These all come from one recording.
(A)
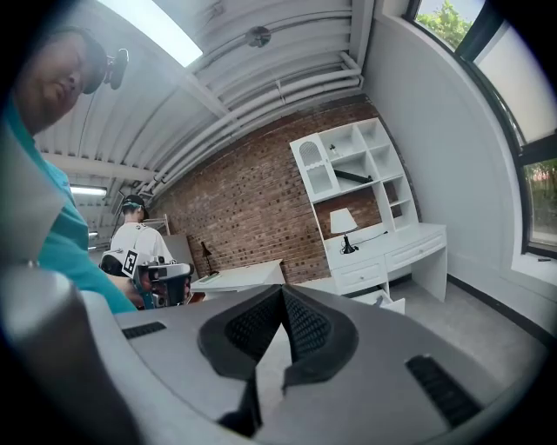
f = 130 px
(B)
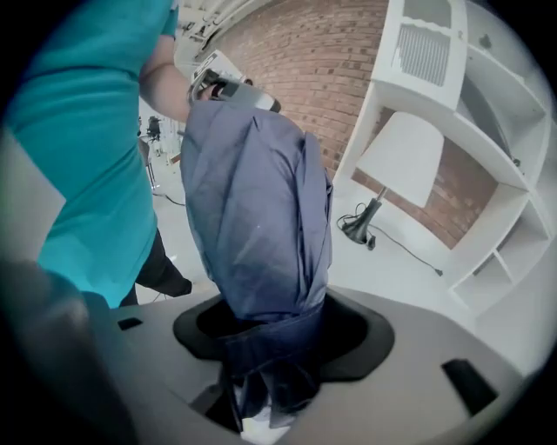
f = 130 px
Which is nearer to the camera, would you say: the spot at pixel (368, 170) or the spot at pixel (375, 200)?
the spot at pixel (368, 170)
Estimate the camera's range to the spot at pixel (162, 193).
1.51m
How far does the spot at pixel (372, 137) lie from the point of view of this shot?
0.56m
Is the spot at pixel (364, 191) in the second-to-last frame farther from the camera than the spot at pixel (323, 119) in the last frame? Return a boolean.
true
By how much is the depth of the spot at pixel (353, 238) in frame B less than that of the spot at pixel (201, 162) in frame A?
1.47m
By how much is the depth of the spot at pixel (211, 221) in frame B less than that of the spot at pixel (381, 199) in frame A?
1.07m
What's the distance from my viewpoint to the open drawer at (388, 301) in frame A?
0.70m
